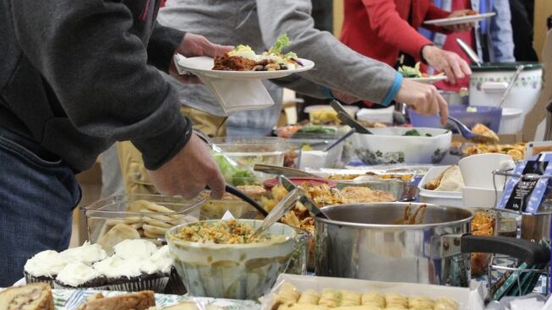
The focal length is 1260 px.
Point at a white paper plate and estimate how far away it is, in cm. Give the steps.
Position in the image: (210, 73)
Endpoints: (180, 66), (310, 69)
Size in pixels = sqrt((310 - 180)^2 + (69 - 66)^2) = 130 px
Real size: about 25.0 cm
Distance = focal length * real size / size in pixels = 1260 * 25.0 / 130 = 242.3 cm
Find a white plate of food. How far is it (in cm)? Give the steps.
Position in the image: (248, 62)
Endpoints: (178, 66), (310, 61)
Size in pixels = sqrt((310 - 178)^2 + (66 - 61)^2) = 132 px
Real size: about 25.8 cm
Distance = focal length * real size / size in pixels = 1260 * 25.8 / 132 = 246.3 cm
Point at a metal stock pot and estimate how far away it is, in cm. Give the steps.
Position in the image: (407, 245)
Endpoints: (316, 240), (548, 252)
Size in pixels = sqrt((548 - 316)^2 + (252 - 240)^2) = 232 px
Real size: about 32.0 cm
Distance = focal length * real size / size in pixels = 1260 * 32.0 / 232 = 173.8 cm
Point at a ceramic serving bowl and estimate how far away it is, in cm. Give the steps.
Position in the image: (232, 263)
Endpoints: (176, 267), (291, 257)
Size in pixels = sqrt((291 - 176)^2 + (267 - 257)^2) = 115 px
Real size: about 16.1 cm
Distance = focal length * real size / size in pixels = 1260 * 16.1 / 115 = 176.4 cm
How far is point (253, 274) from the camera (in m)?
1.75
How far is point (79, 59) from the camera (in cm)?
184.0
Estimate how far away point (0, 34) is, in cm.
200.5
